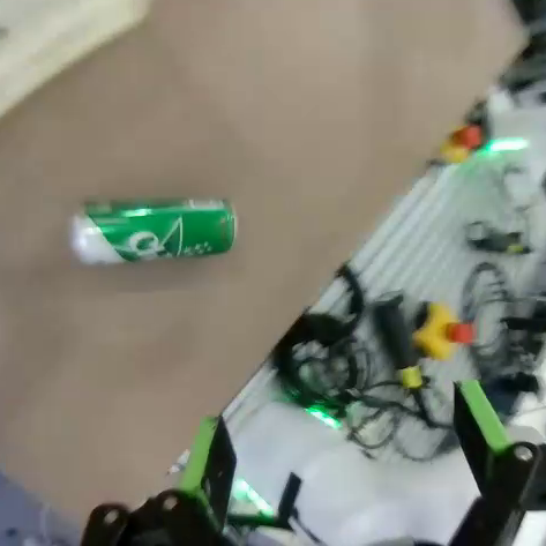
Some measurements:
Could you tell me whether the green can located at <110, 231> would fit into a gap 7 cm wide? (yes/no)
Yes.
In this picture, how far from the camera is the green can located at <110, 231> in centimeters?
29
